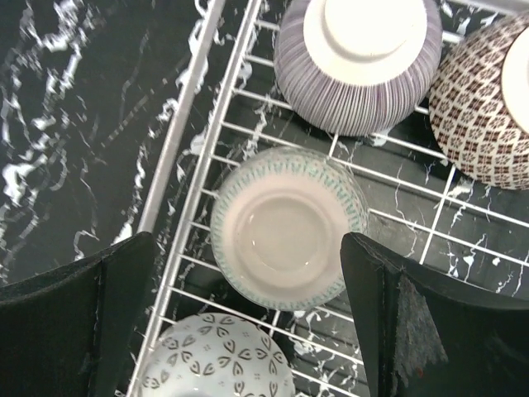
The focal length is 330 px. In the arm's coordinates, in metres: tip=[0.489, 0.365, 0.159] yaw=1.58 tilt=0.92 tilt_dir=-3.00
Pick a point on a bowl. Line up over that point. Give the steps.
Bowl: pixel (212, 355)
Where the gripper would land: (259, 233)
Error right in the picture ≈ -0.034 m
Error up in the picture ≈ -0.080 m
Picture right, in the arm's axes = (cos(yaw), sin(yaw)) = (cos(1.58), sin(1.58)) = (-0.009, 1.000)
Picture up, in the arm's axes = (-sin(yaw), cos(yaw)) = (-1.000, -0.009)
Move = error right × picture right + error up × picture up = -0.034 × (-0.009, 1.000) + (-0.080) × (-1.000, -0.009) = (0.080, -0.033) m
Goal = tip + move = (0.489, 0.365) + (0.080, -0.033) = (0.569, 0.332) m
Length of the move = √(0.080² + (-0.033)²) = 0.087 m
Already lined up (within 0.02 m)? 0.087 ≥ 0.02, so no
